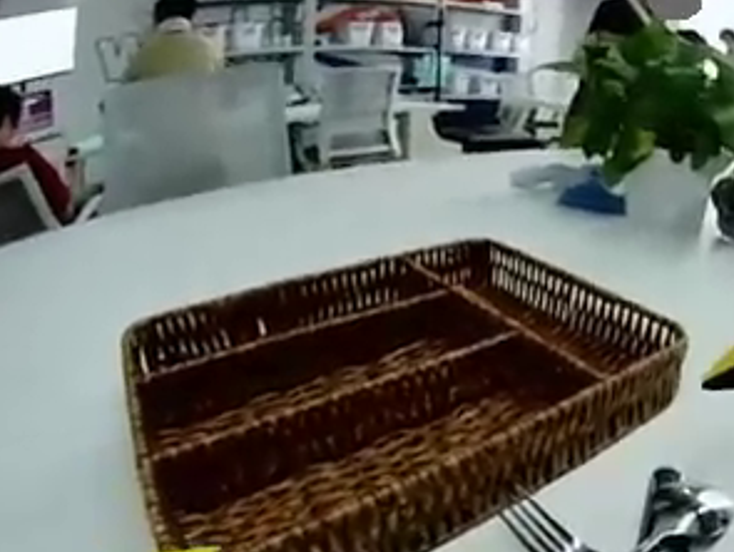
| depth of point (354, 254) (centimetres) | 63.3 |
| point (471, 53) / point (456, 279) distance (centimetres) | 509.0 |
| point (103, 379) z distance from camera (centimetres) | 41.1 |
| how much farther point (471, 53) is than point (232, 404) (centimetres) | 462.1 |
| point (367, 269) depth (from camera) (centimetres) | 46.1 |
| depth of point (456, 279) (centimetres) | 51.1 |
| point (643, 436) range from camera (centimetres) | 29.5 |
